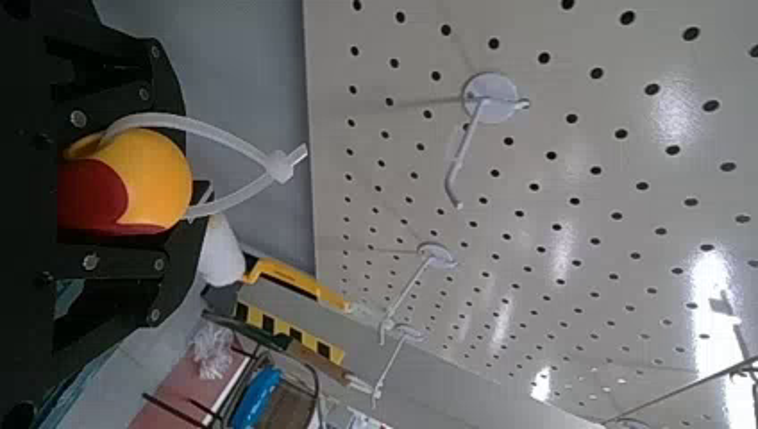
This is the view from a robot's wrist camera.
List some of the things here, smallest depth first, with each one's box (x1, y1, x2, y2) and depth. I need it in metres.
1. white metal hook: [443, 73, 531, 209], 0.240 m
2. yellow handled tool: [241, 254, 349, 313], 0.344 m
3. white metal hook: [379, 243, 458, 345], 0.370 m
4. white metal hook: [372, 324, 424, 409], 0.506 m

